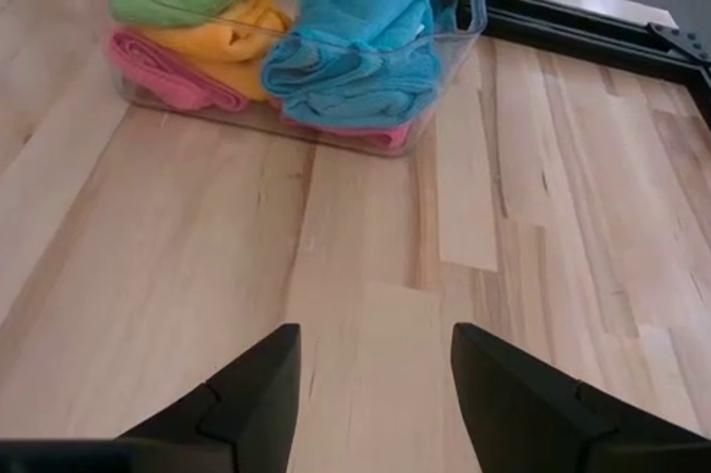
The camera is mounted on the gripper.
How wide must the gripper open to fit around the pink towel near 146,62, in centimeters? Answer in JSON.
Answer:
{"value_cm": 3.0}
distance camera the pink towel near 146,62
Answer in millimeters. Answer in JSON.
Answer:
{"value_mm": 310}
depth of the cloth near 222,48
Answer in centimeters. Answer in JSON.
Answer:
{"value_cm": 30.2}
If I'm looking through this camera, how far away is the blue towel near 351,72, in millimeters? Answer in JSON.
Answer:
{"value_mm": 297}
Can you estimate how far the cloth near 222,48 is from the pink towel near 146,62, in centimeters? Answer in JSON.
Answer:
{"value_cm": 5.4}
